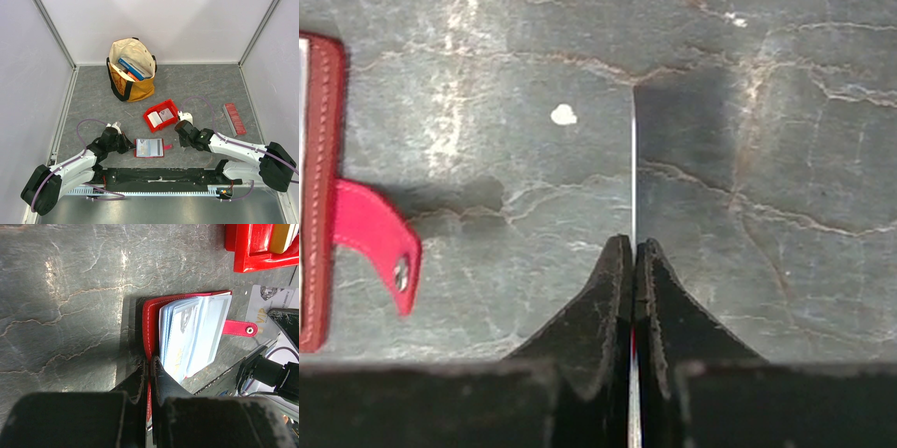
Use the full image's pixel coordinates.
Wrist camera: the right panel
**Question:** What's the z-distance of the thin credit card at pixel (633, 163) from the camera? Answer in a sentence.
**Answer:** The thin credit card at pixel (633, 163) lies at roughly 18.0 centimeters from the camera.

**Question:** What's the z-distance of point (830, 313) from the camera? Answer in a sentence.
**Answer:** Point (830, 313) lies at roughly 18.9 centimeters from the camera.

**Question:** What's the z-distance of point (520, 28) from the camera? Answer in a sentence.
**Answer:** Point (520, 28) lies at roughly 17.0 centimeters from the camera.

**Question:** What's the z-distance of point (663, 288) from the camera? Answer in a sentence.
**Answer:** Point (663, 288) lies at roughly 11.0 centimeters from the camera.

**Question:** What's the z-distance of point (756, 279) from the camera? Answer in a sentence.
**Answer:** Point (756, 279) lies at roughly 18.8 centimeters from the camera.

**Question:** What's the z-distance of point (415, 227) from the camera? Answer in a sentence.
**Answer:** Point (415, 227) lies at roughly 19.5 centimeters from the camera.

